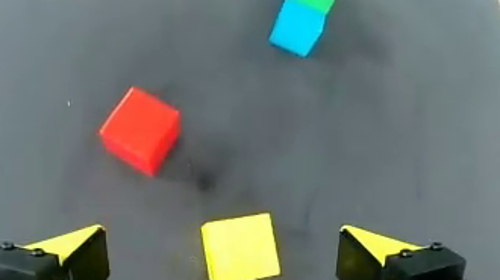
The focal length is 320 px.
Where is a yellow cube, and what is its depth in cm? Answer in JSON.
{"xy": [240, 244], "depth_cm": 13.7}
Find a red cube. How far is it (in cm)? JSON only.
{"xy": [141, 130], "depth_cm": 15.2}
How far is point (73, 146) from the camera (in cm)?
17.1
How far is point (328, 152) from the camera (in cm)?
20.0
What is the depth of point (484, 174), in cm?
22.0
